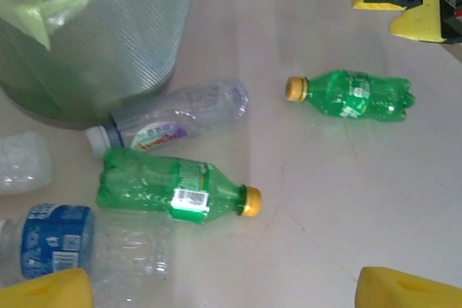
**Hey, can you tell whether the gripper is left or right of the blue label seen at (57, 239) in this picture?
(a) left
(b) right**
b

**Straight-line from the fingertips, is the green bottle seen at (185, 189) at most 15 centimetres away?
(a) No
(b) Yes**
a

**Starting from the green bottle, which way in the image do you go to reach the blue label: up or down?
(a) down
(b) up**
a

